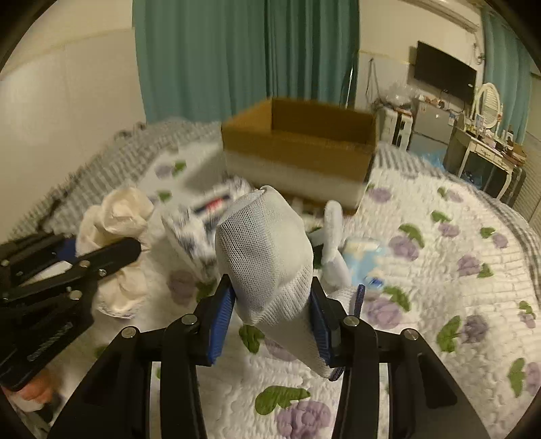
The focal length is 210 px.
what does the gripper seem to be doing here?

it looks like it's picking up crumpled white scraps from the bed, maybe to put them in the box.

What's the camera's distance to the point @ <115, 220>?

11.7 cm, roughly.

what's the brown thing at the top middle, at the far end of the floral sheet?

it's an open cardboard box.

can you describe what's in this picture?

black gripper jaws are holding a crumpled white piece of material over a bed with a floral sheet, with more crumpled white stuff and a brown box on the bed and curtains and furniture behind.

